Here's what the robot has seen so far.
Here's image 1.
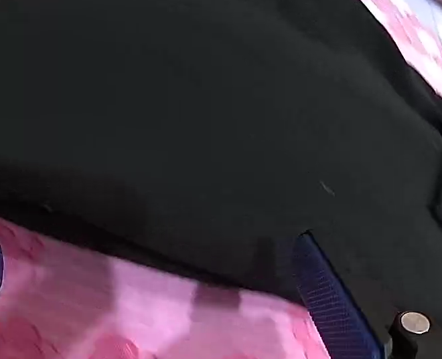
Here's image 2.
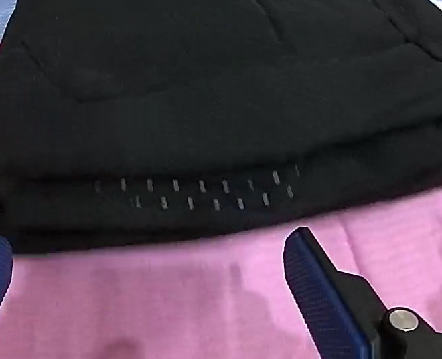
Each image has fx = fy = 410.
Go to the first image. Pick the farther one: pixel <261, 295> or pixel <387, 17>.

pixel <387, 17>

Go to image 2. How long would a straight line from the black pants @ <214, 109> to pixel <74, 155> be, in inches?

2.6 inches

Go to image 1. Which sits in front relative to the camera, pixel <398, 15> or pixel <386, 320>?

pixel <386, 320>

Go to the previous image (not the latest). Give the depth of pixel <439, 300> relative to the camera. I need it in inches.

7.8 inches

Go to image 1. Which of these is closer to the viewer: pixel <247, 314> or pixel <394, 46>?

pixel <247, 314>

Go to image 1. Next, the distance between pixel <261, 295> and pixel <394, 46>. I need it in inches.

8.0 inches

